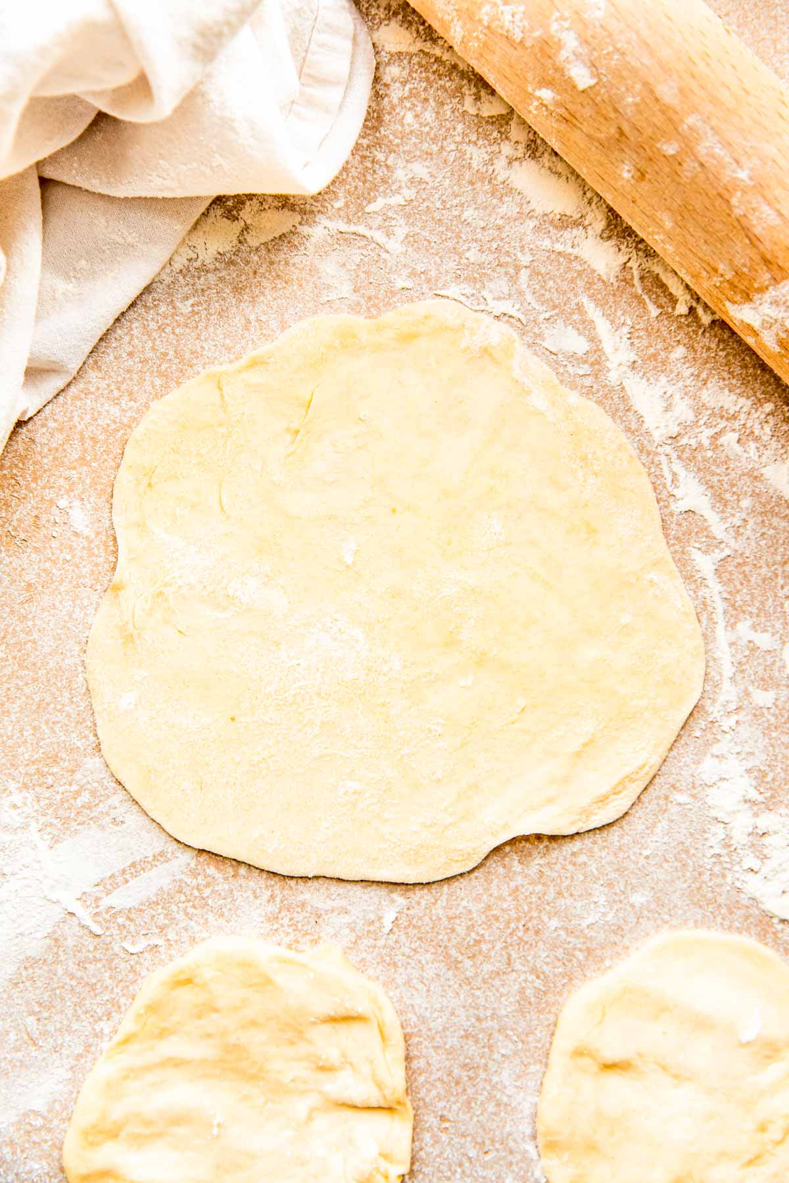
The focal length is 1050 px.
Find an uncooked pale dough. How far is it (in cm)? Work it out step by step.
Pixel: (386, 603)
Opposite edges: (97, 622), (679, 589)
Apparent size = sqrt((679 - 97)^2 + (622 - 589)^2) = 583 px
Physical size: about 18.5 cm
Distance from the camera = focal length * physical size / apparent size = 1050 * 18.5 / 583 = 33.3 cm
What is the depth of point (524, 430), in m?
0.332
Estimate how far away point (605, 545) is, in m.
0.332
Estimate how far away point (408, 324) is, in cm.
33.5
